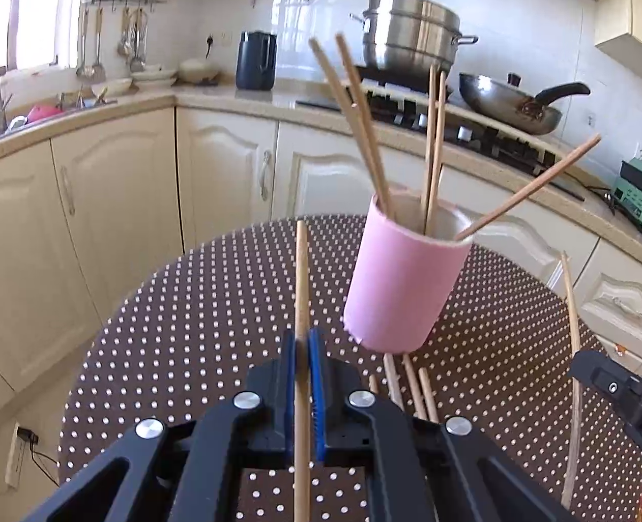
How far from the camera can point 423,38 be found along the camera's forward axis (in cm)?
64.0

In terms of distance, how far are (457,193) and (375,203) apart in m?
0.475

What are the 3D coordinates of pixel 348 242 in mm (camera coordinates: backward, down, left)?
(-384, -22, -34)

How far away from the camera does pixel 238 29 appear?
1.189m

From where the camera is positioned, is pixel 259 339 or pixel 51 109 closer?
pixel 259 339

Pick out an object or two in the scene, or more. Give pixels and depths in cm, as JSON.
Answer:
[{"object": "steel pot", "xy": [413, 36], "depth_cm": 64.0}, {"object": "dotted round table", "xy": [204, 326], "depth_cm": 24.3}, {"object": "pink cup", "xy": [403, 280], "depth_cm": 20.9}, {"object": "wok", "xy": [509, 105], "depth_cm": 59.0}]

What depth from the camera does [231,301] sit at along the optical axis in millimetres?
272

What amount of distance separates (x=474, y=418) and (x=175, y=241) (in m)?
1.151

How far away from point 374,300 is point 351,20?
4.155 ft

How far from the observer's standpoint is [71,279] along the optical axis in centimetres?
71.9

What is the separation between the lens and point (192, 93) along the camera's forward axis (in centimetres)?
85.1

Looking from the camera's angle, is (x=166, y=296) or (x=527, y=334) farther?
(x=527, y=334)

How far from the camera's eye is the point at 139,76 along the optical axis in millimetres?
1013

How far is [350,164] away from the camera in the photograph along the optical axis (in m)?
0.704

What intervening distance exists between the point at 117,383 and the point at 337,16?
1394mm

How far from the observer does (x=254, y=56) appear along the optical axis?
91.5cm

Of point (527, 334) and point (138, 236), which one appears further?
point (138, 236)

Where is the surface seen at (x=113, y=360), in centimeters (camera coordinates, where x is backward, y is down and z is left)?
(-19.3, 7.7, 15.7)
